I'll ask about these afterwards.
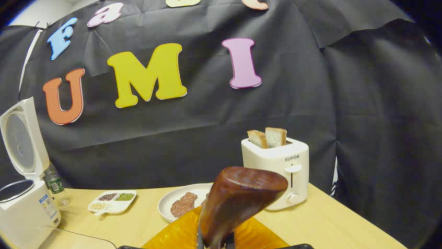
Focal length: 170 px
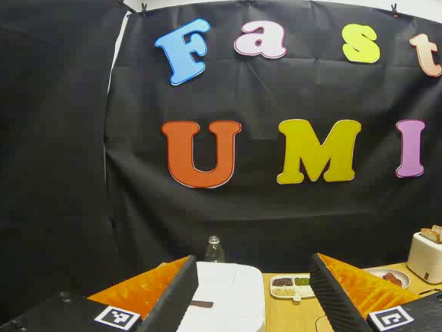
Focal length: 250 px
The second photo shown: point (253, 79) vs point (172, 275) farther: point (253, 79)
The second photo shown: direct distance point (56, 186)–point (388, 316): 0.920m
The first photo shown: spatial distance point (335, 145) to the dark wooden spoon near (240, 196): 0.957m
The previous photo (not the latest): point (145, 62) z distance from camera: 0.682m
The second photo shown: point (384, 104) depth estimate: 0.754m
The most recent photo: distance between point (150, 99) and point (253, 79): 0.425m
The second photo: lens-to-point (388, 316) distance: 0.052m
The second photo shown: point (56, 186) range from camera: 0.712m
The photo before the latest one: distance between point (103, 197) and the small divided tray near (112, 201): 0.062m
